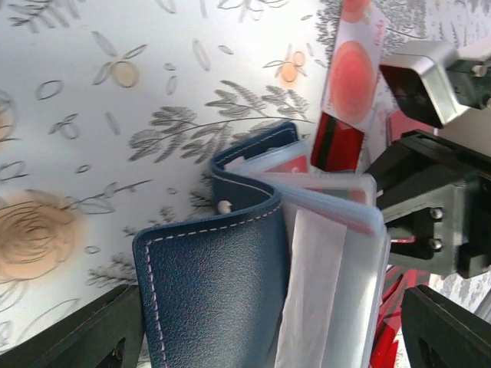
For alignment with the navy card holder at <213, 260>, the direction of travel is left.
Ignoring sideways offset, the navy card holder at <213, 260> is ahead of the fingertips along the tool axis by 0.01 meters.
